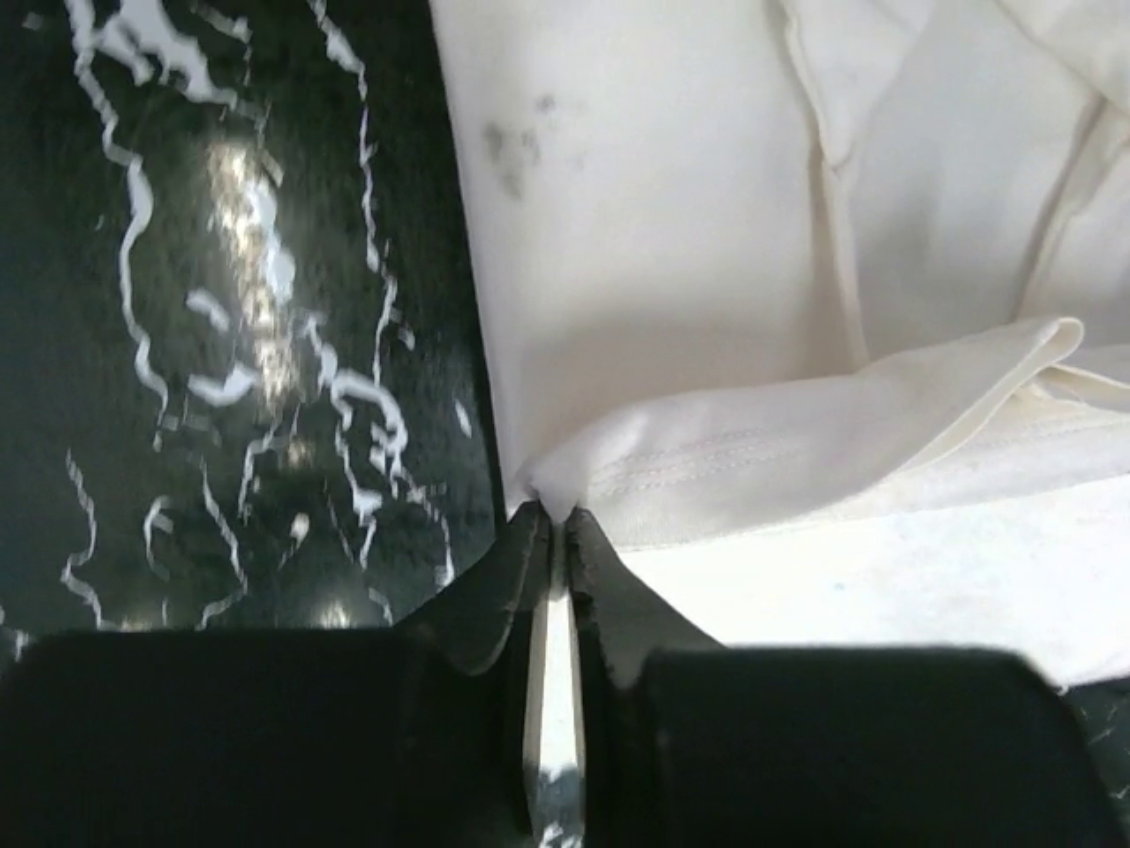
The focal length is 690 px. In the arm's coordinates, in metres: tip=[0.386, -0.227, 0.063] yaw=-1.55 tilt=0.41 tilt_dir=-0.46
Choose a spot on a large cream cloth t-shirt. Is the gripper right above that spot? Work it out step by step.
Large cream cloth t-shirt: at (802, 246)
Where the gripper would land: (544, 475)
Offset right in the image ≈ 0.074 m
Offset up in the image ≈ 0.045 m
Image right, in the arm's axes = (cos(yaw), sin(yaw)) = (cos(-1.55), sin(-1.55)) = (0.021, -1.000)
Image up, in the arm's axes = (-sin(yaw), cos(yaw)) = (1.000, 0.021)
Move = offset right × image right + offset up × image up = 0.074 × (0.021, -1.000) + 0.045 × (1.000, 0.021) = (0.047, -0.073) m
Goal = tip + move = (0.386, -0.227) + (0.047, -0.073) = (0.433, -0.300) m
Distance to move = √(0.047² + (-0.073)²) = 0.087 m
Lined up (within 0.02 m)? 0.087 ≥ 0.02, so no
